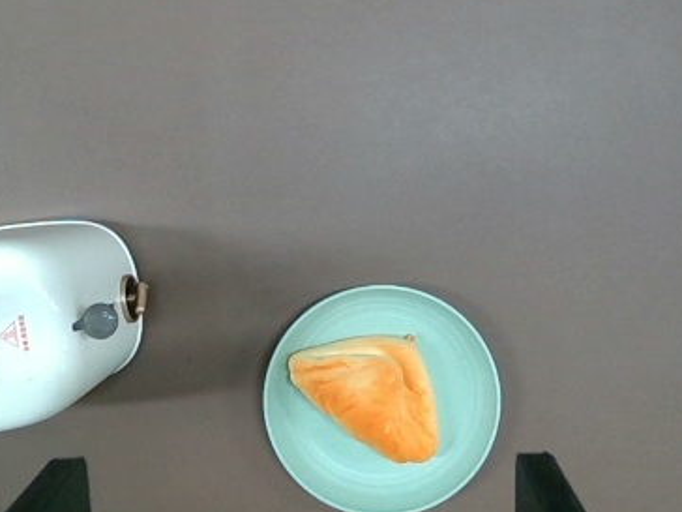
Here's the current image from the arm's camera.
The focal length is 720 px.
Would shoving the cream-white toaster rightward bring it closer to the middle of the picture? -> yes
Which sideways nudge to the grey toaster button near (96, 321) is the risky one with the pastry nearby, left or right from the camera's view? -> right
On a mirror-reversed display of this view, which side of the cream-white toaster would the pastry show up on, right or left? -> left
Which direction, left or right, would the grey toaster button near (96, 321) travel in this view if relocated to the gripper's other side? -> right
